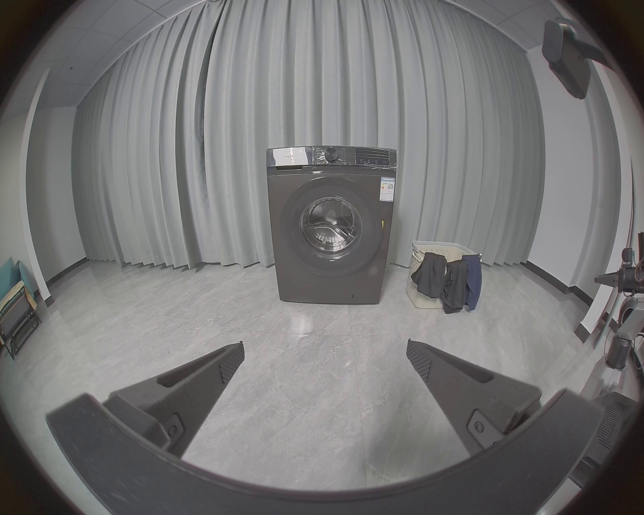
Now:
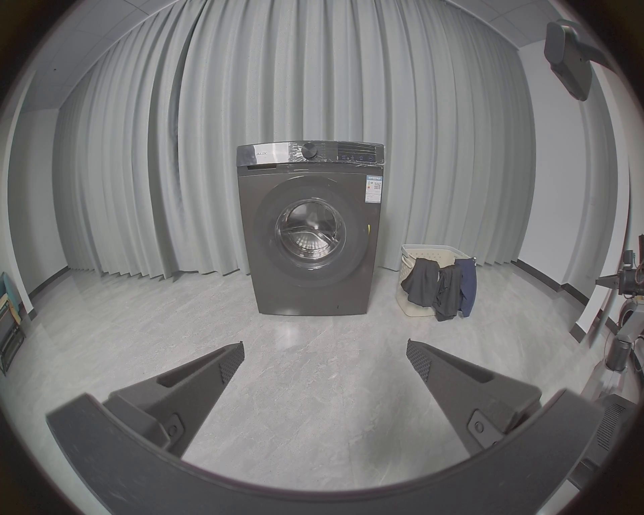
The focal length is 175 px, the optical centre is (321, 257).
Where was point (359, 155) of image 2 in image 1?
[375, 159]
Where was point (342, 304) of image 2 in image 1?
[356, 294]
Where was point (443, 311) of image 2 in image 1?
[450, 303]
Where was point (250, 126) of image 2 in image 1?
[273, 130]
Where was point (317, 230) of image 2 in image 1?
[335, 226]
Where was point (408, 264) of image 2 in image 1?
[418, 258]
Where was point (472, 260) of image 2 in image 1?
[477, 256]
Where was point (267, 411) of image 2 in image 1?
[287, 384]
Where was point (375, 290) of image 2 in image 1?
[387, 283]
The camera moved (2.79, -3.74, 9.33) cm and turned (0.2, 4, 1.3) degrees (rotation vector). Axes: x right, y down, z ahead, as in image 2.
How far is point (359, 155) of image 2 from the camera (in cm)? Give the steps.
Match in image 1: (375, 159)
Lens distortion: too large to triangulate
Depth by eye ≈ 59.4 cm
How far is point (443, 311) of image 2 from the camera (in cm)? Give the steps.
Match in image 1: (450, 303)
Lens distortion: too large to triangulate
Depth by eye ≈ 77.5 cm
